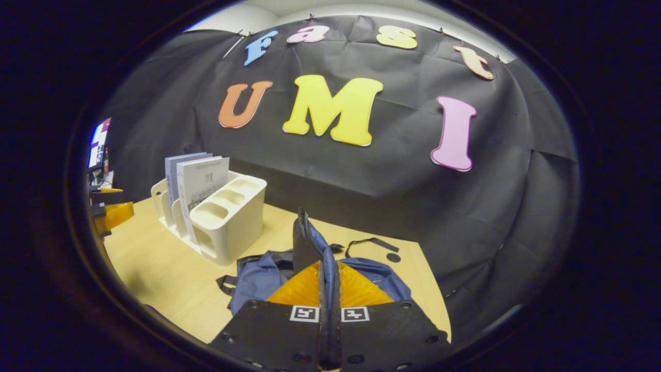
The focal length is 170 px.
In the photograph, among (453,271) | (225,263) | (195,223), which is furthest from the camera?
(453,271)

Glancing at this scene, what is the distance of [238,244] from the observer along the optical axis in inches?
15.25

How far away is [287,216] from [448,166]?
0.650m

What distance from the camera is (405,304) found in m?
0.066

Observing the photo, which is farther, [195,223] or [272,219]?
[272,219]

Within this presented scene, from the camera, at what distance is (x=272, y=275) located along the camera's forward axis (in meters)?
0.335

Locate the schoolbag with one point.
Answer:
[310, 243]

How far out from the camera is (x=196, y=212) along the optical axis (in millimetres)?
315

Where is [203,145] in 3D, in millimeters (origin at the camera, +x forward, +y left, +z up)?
(766, 743, 382)

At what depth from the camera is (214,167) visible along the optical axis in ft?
1.253

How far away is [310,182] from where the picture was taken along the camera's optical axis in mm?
640

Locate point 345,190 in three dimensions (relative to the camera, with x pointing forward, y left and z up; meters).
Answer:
(0.609, -0.065, 0.046)

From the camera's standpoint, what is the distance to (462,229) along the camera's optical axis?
51.2cm

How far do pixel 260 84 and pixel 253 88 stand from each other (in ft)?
0.138

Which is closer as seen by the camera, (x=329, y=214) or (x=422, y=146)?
(x=422, y=146)

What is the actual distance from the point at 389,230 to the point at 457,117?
563mm

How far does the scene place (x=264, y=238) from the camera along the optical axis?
20.43 inches

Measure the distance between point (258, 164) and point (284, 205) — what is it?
237mm
